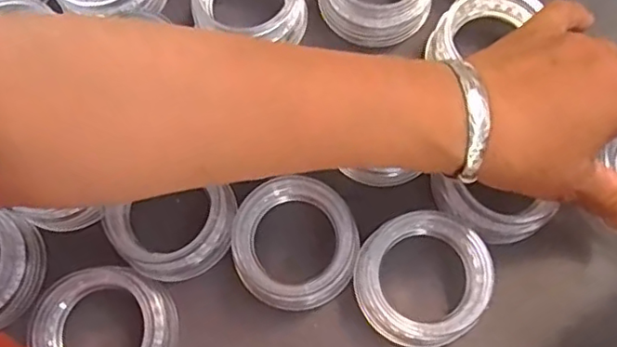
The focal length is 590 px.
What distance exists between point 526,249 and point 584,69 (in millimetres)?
108

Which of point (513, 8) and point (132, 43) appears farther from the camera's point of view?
point (513, 8)

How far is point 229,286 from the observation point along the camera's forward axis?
1.048ft

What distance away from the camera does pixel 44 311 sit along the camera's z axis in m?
0.299

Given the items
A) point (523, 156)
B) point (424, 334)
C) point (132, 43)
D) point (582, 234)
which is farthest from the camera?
point (582, 234)

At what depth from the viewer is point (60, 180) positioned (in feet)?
0.748

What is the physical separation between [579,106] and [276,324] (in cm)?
18.2

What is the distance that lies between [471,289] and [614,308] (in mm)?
79

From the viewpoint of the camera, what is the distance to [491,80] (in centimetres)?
25.1

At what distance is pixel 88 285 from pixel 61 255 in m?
0.045

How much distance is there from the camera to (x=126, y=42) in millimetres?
215

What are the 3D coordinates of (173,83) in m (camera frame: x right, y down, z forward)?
(-0.050, -0.033, 0.216)

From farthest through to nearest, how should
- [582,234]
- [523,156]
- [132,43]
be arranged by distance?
[582,234]
[523,156]
[132,43]

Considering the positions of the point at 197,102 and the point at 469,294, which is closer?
the point at 197,102

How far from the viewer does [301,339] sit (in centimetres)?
31.2

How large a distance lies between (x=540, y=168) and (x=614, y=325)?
0.115 metres

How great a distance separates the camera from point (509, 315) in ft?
1.020

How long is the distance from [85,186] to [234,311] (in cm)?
11.9

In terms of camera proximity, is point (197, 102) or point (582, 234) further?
point (582, 234)

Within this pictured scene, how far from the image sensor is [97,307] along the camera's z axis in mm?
314

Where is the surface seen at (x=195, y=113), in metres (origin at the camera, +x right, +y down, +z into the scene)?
(-0.042, -0.022, 0.219)

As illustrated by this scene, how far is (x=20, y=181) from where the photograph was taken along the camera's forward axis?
0.750 ft

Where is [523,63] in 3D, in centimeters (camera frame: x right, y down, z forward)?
(9.4, -4.8, 26.0)
